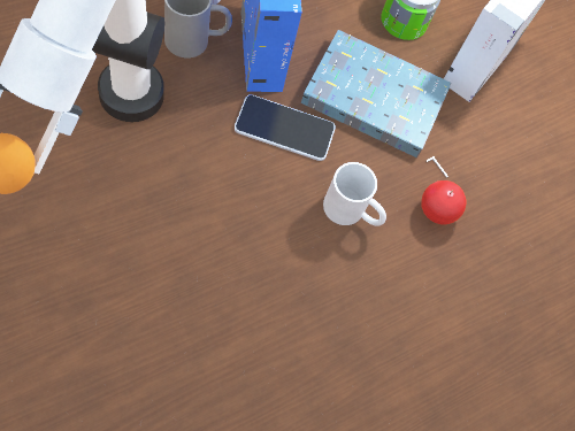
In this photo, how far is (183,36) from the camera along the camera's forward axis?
4.220 ft

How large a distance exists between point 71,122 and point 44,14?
11.8 centimetres

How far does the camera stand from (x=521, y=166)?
1.348 meters

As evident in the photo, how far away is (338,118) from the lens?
1.327 m

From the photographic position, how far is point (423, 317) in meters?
1.209

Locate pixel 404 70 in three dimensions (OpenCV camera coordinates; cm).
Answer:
(20.1, -24.9, 135.5)

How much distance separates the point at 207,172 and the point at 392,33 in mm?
435

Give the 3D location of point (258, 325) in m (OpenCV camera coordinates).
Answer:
(-0.043, 0.163, 1.167)

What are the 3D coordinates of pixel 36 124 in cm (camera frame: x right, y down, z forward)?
(-39.4, -14.2, 125.0)

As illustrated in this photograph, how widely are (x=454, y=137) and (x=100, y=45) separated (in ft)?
1.988

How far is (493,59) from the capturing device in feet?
4.178

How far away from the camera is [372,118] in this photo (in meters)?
1.306

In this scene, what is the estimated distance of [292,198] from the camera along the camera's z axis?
1.261 m

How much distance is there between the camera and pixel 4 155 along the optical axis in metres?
0.782

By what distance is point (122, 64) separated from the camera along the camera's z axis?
3.826ft
